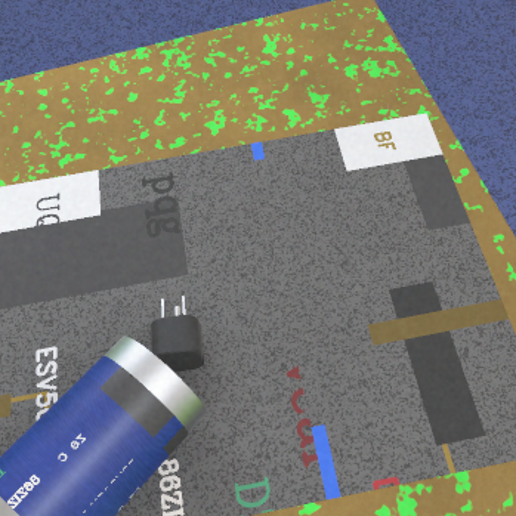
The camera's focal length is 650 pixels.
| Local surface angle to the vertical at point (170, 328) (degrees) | 90° |
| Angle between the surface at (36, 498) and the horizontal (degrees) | 18° |
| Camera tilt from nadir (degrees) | 33° |
